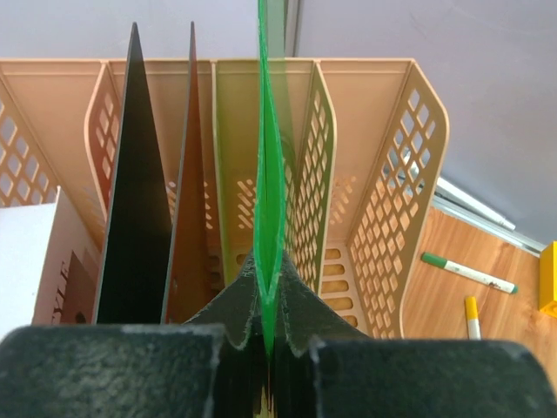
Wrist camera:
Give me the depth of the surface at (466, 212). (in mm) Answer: Approximately 594 mm.
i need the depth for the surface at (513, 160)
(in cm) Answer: The surface at (513, 160) sits about 54.5 cm away.
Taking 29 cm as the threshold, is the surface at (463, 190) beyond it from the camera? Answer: Yes
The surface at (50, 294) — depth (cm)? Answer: It's 23.7 cm away.
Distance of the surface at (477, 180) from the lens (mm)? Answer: 597 mm.
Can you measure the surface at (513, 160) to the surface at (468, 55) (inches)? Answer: About 6.6 in apart.
